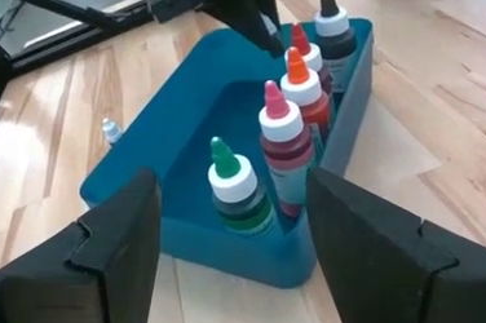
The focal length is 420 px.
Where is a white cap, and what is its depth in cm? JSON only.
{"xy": [234, 187], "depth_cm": 24.8}
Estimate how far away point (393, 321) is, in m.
0.07
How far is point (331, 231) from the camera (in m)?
0.09
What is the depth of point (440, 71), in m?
0.40
